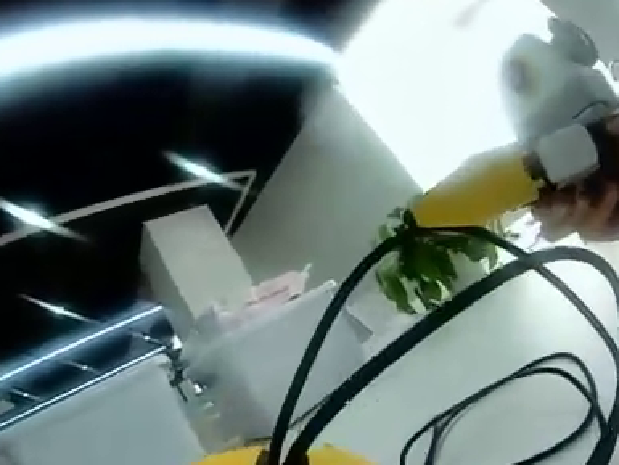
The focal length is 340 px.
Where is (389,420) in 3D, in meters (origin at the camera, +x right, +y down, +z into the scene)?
(0.109, 0.239, 0.383)

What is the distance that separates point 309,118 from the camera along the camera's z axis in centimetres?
317.4

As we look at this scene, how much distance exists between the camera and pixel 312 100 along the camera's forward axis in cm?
311.4

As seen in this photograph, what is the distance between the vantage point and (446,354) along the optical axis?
507 millimetres

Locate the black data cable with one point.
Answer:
(560, 255)

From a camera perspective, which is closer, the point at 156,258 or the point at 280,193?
the point at 156,258

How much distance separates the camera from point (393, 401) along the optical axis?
0.45m

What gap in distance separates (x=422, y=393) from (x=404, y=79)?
258.7cm

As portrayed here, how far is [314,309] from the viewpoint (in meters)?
0.81

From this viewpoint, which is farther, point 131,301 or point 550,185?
point 131,301

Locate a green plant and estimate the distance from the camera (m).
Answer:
(433, 261), 0.888 m

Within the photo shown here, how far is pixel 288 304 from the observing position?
77.6 cm

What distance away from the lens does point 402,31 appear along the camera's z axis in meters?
2.30

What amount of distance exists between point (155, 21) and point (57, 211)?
180.2 centimetres

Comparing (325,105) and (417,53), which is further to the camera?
(325,105)

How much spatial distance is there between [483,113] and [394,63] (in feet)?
2.68

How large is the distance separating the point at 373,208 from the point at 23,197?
2.99 m

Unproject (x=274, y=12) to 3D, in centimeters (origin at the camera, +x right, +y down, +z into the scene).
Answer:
(-22.1, -164.7, 212.3)

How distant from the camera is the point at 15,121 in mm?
1563
